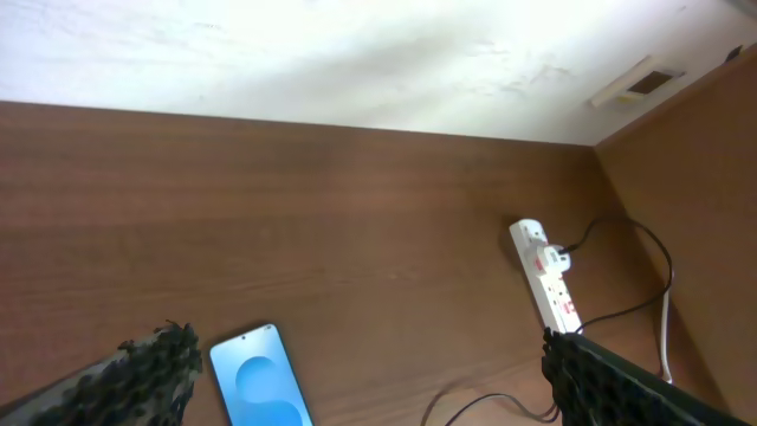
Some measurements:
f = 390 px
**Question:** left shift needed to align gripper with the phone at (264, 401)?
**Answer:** yes

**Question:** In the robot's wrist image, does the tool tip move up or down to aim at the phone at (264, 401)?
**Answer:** Down in the wrist-cam view.

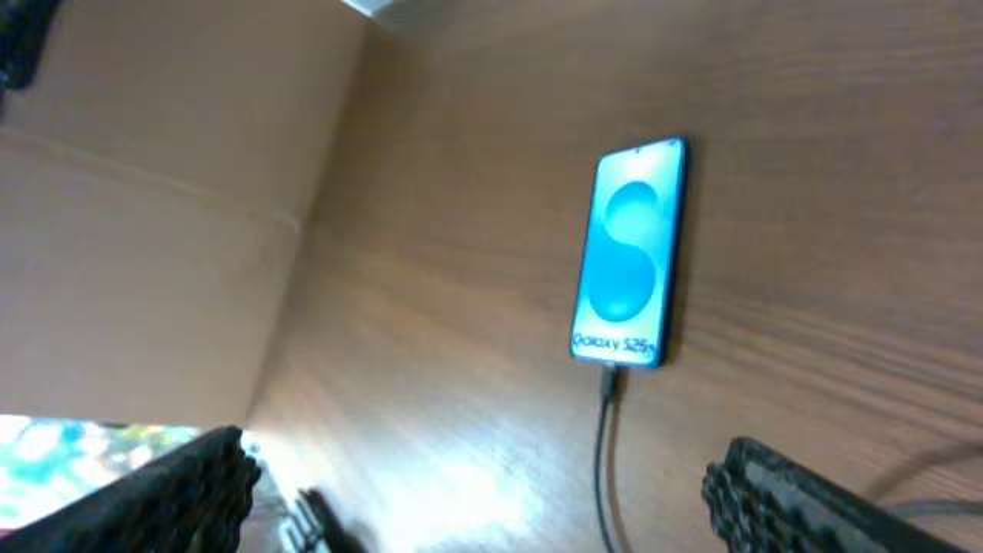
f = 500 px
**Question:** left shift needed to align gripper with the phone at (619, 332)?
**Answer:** no

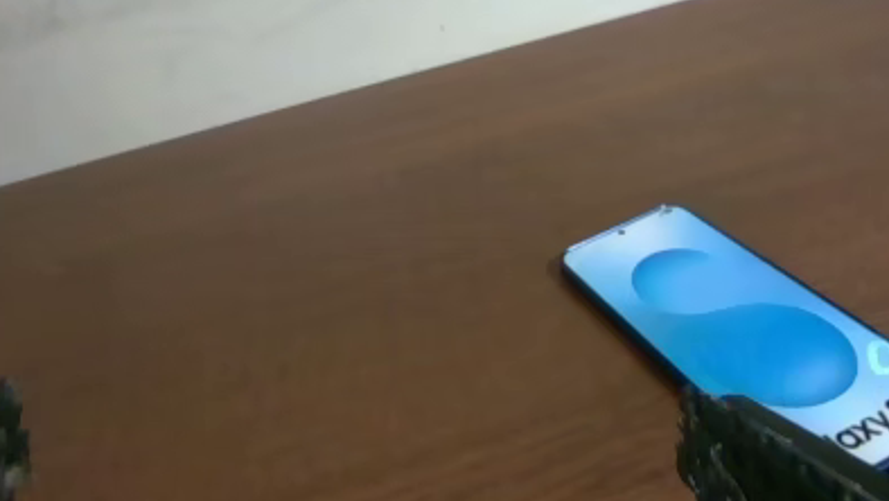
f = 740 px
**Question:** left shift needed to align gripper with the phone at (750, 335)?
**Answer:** no

